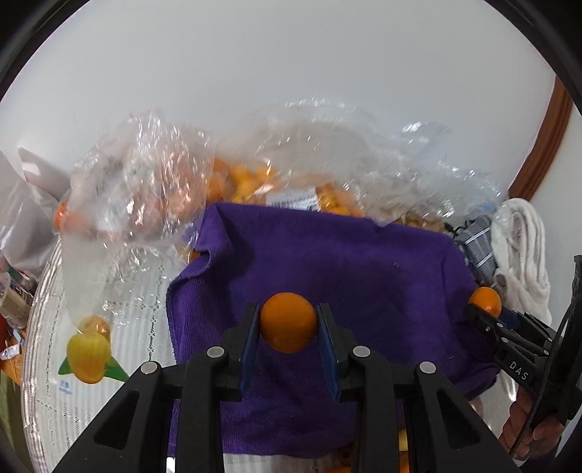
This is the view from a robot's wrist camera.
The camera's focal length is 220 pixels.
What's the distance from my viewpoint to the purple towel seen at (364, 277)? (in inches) The purple towel seen at (364, 277) sits about 9.1 in away.
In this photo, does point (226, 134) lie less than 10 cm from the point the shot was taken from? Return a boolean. false
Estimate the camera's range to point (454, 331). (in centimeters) Maybe 20.2 cm.
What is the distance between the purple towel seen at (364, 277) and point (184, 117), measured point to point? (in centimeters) Estimated: 29.8 cm.
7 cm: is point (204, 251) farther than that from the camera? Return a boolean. true
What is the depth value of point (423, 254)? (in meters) Maybe 0.266 m.
